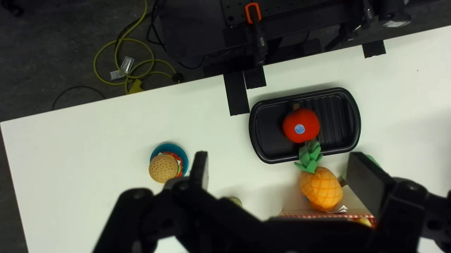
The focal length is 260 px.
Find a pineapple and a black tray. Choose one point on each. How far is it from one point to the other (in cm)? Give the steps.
Pineapple: at (321, 190), depth ≈ 55.8 cm
Black tray: at (331, 102), depth ≈ 61.6 cm
Difference in the image plane ≈ 20.1 cm
Depth difference = 61.6 − 55.8 = 5.8 cm
Total distance = √(difference in the image plane² + depth difference²) = √(20.1² + 5.8²) = 20.9 cm
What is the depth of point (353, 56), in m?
0.614
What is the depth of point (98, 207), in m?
0.681
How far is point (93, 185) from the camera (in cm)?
67.8
